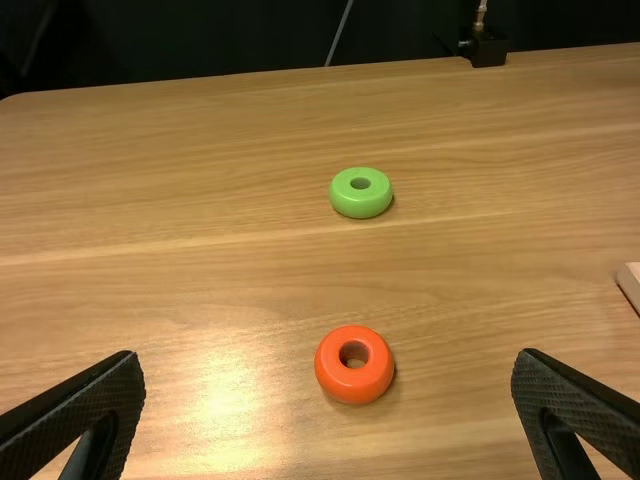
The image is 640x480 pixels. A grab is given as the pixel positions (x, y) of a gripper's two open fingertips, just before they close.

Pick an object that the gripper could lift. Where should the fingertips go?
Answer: [[296, 369], [411, 373]]

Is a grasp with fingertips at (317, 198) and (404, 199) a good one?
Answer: Yes

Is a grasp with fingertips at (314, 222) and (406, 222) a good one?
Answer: No

